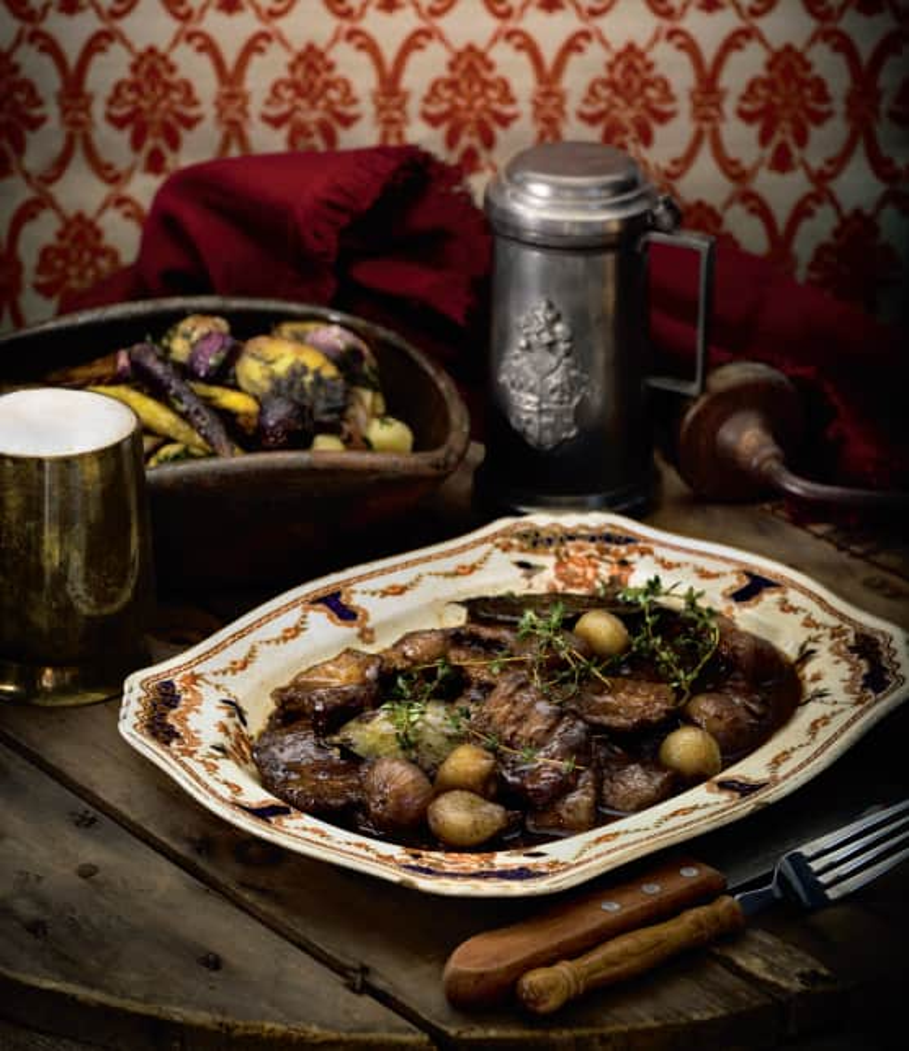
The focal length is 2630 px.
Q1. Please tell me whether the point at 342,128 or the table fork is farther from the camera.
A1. the point at 342,128

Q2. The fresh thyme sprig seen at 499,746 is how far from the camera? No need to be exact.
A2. about 4 feet

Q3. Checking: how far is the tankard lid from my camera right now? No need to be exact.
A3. about 5 feet

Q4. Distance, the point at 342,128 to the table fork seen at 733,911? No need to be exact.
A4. about 3 feet

